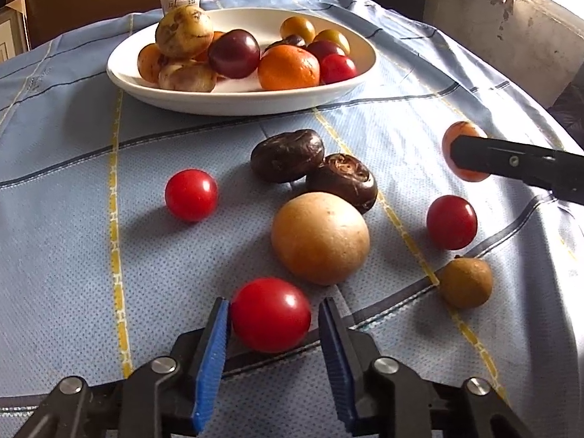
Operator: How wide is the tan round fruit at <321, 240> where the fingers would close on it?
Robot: about 1.7 inches
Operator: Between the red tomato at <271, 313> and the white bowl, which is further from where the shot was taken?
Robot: the white bowl
